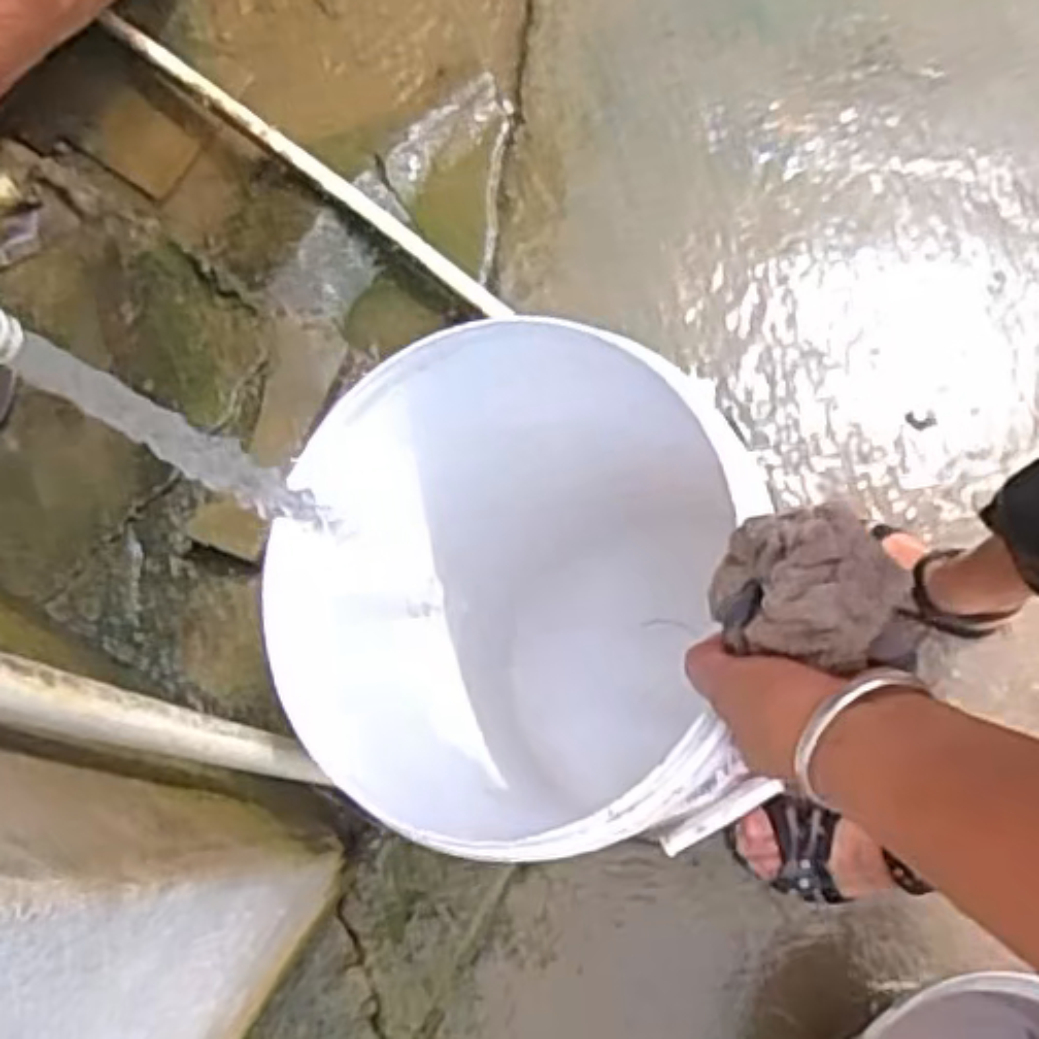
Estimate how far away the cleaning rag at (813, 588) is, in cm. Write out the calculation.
Edge pixels: (708, 590), (910, 588)
True span ≈ 8.7 cm
Span in pixels = √((910 − 708)² + (590 − 588)²) = 202 px
Focal length ≈ 1170 px
Depth = focal length × true span / span in pixels = 1170 × 8.7 / 202 = 50.4 cm
